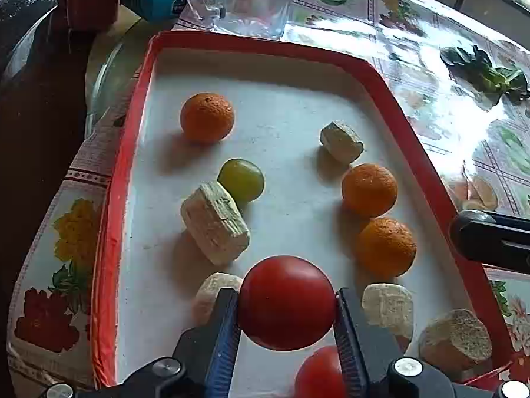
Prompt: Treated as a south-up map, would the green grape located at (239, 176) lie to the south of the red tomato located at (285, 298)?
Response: yes

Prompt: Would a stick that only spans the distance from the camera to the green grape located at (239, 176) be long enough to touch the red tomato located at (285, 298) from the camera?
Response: yes

